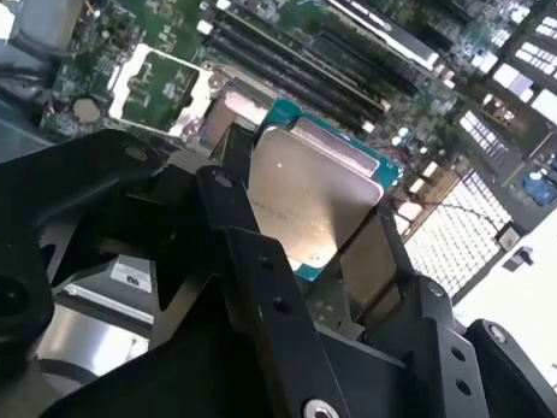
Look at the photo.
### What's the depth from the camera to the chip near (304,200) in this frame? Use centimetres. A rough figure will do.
Around 15 centimetres.

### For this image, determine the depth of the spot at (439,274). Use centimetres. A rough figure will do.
That's 34 centimetres.

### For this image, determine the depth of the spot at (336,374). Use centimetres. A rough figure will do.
8 centimetres from the camera.

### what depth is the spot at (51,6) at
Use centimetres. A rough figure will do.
Looks like 36 centimetres.

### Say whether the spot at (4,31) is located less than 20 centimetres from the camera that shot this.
Nope.

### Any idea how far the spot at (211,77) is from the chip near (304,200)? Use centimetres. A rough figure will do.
I'd say 24 centimetres.

